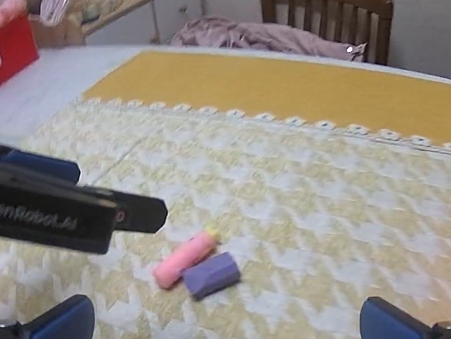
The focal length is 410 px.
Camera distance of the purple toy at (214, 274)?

It's 28 cm away.

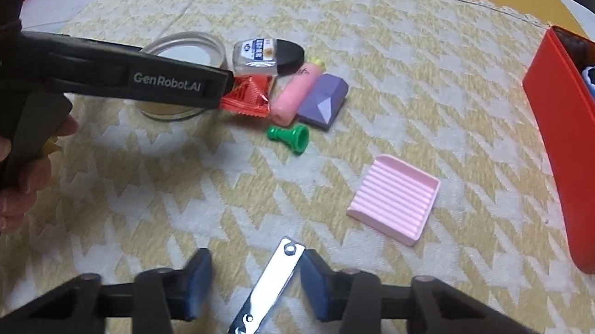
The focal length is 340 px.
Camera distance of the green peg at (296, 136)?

It's 20 cm away.

